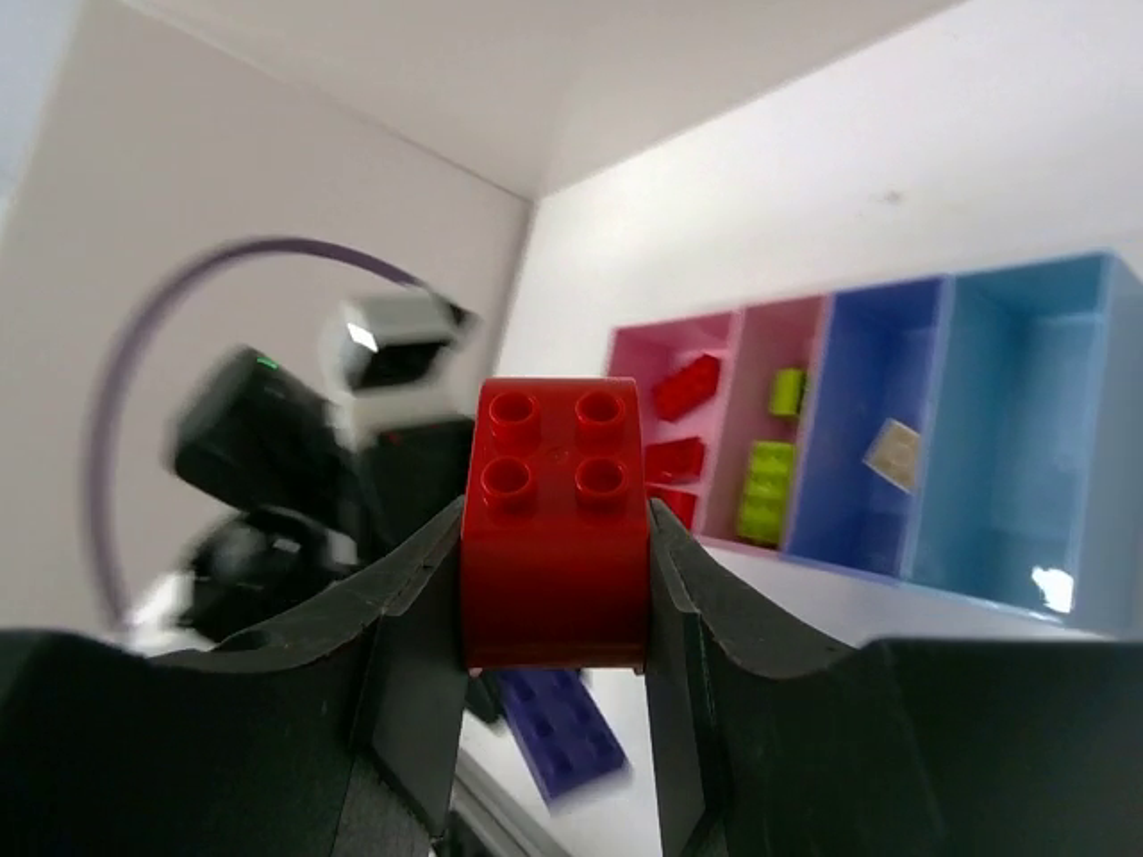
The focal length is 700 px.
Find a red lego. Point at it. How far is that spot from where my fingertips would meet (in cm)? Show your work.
Where the fingertips would meet: at (559, 513), depth ≈ 14.9 cm
Red lego: at (554, 531), depth ≈ 11.7 cm
Ahead = object depth - fingertip depth = 11.7 - 14.9 = -3.2 cm
Right of the fingertips ≈ 0.0 cm
Down from the fingertips ≈ -0.1 cm
Total distance = √(ahead² + right² + down²) = √((-3.2)² + 0.0² + (-0.1)²) = 3.2 cm
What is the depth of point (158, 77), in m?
0.759
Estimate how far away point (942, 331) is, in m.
0.360
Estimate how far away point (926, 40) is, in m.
0.505
